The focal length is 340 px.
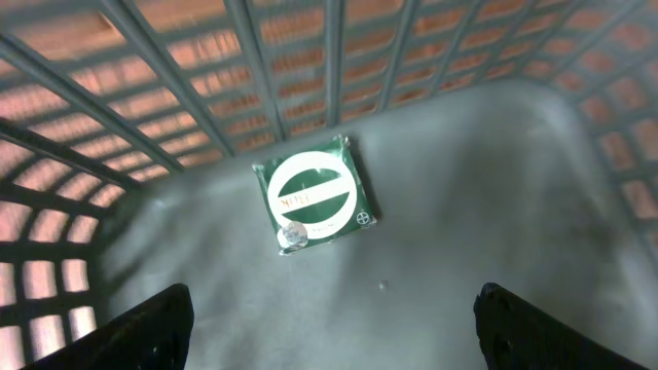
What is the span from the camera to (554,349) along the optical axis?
59mm

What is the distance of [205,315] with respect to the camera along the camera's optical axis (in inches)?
8.62

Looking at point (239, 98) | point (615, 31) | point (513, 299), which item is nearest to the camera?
point (513, 299)

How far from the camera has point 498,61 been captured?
218 mm

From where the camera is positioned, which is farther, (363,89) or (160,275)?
(160,275)

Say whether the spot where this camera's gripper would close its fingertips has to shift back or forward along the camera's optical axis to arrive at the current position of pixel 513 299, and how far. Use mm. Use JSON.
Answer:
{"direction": "back", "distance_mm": 20}

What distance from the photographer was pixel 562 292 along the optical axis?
0.228m

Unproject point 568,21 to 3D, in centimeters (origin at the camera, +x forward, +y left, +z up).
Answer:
(19.4, -14.0, 9.7)

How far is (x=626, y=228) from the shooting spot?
0.232 meters

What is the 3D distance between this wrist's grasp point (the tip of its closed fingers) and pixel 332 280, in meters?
0.134

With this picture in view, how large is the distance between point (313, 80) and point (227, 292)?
0.147m

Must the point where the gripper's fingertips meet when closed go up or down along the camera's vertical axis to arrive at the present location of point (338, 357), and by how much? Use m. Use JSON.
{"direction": "down", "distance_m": 0.078}

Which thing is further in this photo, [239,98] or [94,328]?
[94,328]

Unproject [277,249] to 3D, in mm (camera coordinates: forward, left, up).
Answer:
(229, 37, -44)

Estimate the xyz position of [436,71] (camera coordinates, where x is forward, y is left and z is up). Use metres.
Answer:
(0.207, -0.065, 0.071)

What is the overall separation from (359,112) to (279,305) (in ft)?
0.461

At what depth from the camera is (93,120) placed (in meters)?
0.149

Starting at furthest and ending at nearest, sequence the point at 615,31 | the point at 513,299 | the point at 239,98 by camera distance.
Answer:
the point at 615,31, the point at 239,98, the point at 513,299

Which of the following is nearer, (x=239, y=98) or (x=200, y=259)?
(x=239, y=98)

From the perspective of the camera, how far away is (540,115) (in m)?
0.252

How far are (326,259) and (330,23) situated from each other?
14.9 centimetres

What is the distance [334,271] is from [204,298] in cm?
8.9

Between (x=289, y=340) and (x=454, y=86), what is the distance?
208 mm

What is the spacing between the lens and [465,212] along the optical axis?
0.782ft

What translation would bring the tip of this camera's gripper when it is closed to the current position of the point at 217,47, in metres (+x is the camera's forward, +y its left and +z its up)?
(0.036, 0.044, 0.088)

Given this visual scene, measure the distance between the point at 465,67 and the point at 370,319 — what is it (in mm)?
176

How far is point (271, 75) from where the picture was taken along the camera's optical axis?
16.0 cm
